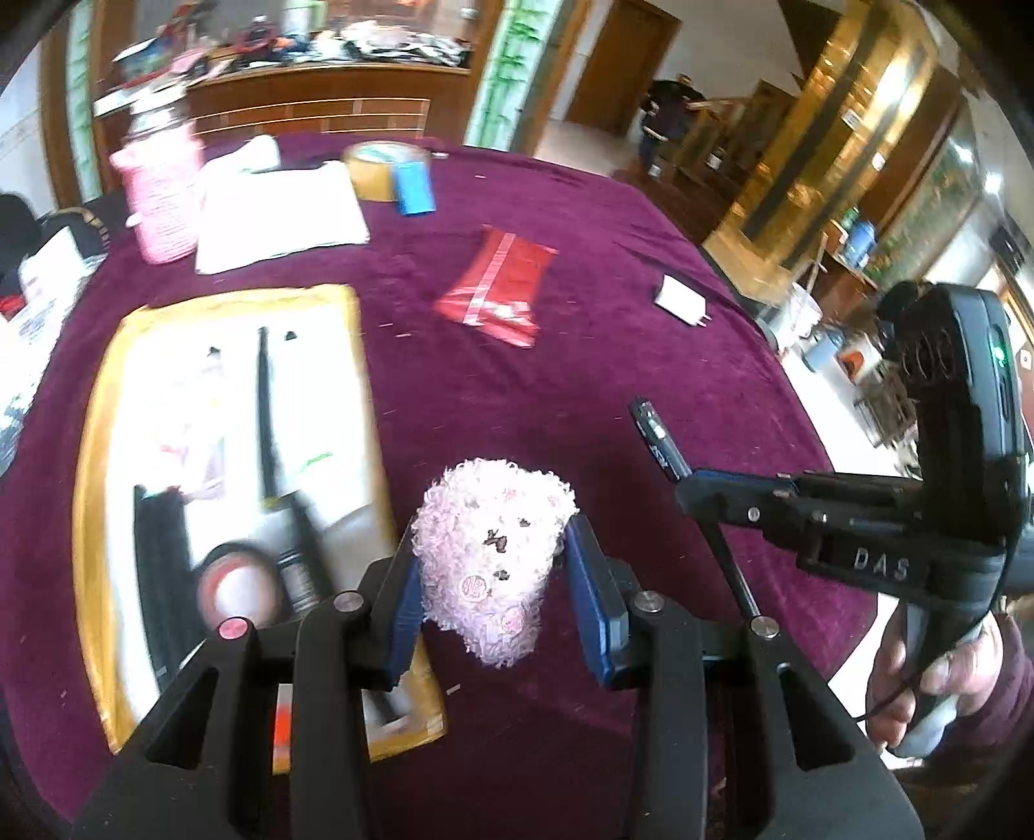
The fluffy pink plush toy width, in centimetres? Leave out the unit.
3.9
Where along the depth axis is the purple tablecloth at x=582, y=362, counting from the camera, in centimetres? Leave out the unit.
34.7
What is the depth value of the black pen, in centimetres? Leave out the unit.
17.5
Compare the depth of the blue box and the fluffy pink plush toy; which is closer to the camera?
fluffy pink plush toy
